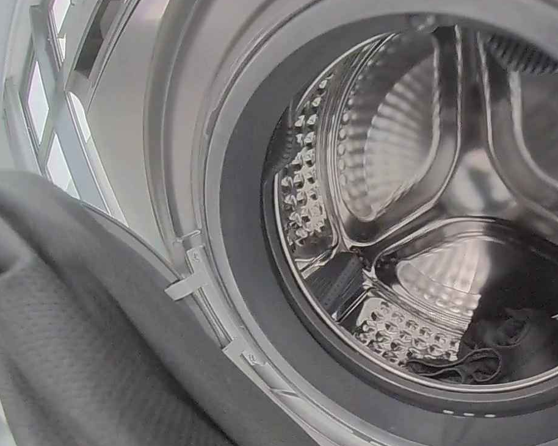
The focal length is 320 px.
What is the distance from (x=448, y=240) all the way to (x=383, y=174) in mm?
139

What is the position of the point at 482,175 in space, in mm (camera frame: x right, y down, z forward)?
(246, -71, 346)

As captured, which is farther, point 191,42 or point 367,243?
point 367,243

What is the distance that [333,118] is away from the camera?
0.485m

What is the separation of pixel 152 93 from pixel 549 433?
0.369 meters

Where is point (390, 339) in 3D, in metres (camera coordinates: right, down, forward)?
(0.168, 0.179, 0.446)

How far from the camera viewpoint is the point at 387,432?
0.715ft

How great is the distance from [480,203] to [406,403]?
10.79 inches

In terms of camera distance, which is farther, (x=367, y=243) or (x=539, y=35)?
(x=367, y=243)

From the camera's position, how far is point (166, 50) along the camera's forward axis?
0.219m

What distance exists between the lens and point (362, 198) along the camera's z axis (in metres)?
0.504

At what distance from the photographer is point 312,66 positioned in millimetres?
184

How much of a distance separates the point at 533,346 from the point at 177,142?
1.245 feet

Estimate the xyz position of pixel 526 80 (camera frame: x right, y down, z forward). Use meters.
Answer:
(0.267, -0.185, 0.289)

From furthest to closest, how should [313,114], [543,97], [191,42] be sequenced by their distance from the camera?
[313,114] → [543,97] → [191,42]

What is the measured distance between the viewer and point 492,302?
1.305 feet

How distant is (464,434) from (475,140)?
13.04 inches

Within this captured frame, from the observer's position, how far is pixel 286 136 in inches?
9.92

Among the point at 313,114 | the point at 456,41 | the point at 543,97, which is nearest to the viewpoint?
the point at 543,97

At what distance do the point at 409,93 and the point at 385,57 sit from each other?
2.51 inches

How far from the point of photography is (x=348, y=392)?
10.34 inches

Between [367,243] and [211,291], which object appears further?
[367,243]

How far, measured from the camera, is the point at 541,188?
30.0cm
